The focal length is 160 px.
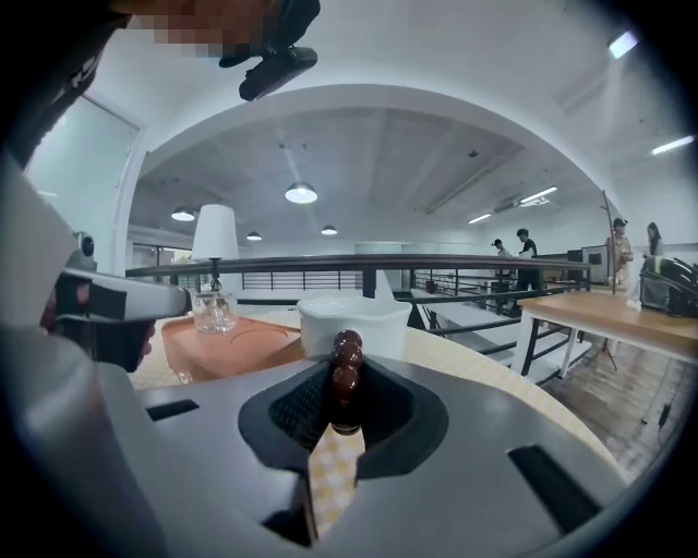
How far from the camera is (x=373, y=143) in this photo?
111.44 inches

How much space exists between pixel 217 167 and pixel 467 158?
582.8cm

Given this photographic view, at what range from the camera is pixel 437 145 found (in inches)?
104.10

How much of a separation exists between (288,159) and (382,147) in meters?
2.078

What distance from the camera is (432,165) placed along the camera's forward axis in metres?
3.310

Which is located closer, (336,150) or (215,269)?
(215,269)

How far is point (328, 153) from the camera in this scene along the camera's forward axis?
3.076 m

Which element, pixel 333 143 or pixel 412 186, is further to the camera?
pixel 412 186

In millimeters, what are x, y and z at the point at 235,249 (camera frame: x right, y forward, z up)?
(-369, 465, 85)

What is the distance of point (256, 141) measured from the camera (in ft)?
7.932

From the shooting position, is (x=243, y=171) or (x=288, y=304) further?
(x=243, y=171)

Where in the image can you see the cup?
(350, 319)

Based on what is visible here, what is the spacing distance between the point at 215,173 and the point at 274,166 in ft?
5.265

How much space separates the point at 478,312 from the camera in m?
2.989

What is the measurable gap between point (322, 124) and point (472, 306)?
4893 millimetres

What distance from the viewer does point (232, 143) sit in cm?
230.9

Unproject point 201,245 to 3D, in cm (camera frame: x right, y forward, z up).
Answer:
(-45.0, 39.5, 9.0)

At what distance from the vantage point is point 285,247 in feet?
19.432
